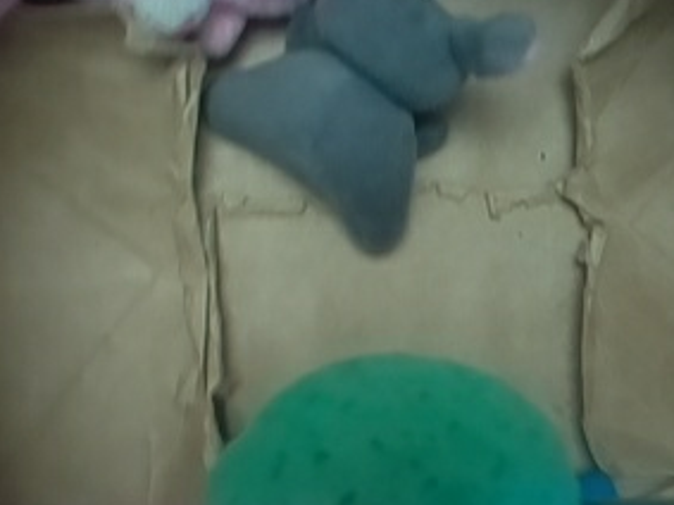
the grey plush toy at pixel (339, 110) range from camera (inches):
7.3
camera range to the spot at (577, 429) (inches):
8.7
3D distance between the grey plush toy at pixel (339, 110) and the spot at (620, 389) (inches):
4.5
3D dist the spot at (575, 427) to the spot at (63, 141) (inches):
6.3
